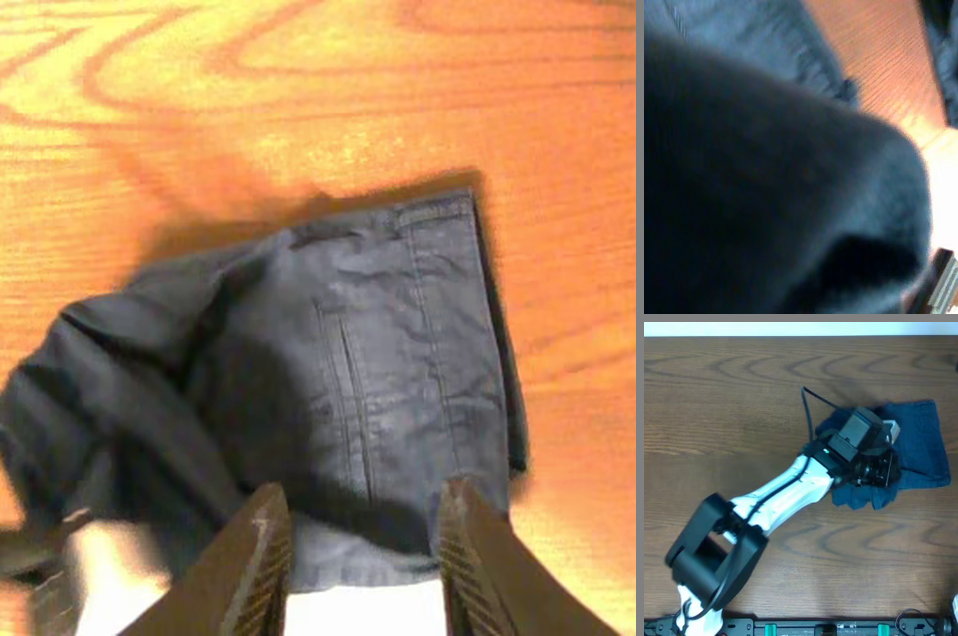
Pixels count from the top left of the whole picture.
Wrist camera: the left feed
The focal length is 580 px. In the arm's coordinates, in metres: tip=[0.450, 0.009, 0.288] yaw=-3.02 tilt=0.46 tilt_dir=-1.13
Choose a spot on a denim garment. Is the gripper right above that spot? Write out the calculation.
Denim garment: pixel (366, 354)
Where the gripper would land: (429, 368)
Error right in the image ≈ -0.043 m
Error up in the image ≈ 0.008 m
Image right, in the arm's axes = (cos(yaw), sin(yaw)) = (cos(-3.02), sin(-3.02)) = (-0.993, -0.121)
Image up, in the arm's axes = (-sin(yaw), cos(yaw)) = (0.121, -0.993)
Move = error right × image right + error up × image up = -0.043 × (-0.993, -0.121) + 0.008 × (0.121, -0.993) = (0.044, -0.003) m
Goal = tip + move = (0.450, 0.009) + (0.044, -0.003) = (0.494, 0.006) m
Distance to move = √(0.044² + (-0.003)²) = 0.044 m
Lined up (within 0.02 m)? 0.044 ≥ 0.02, so no
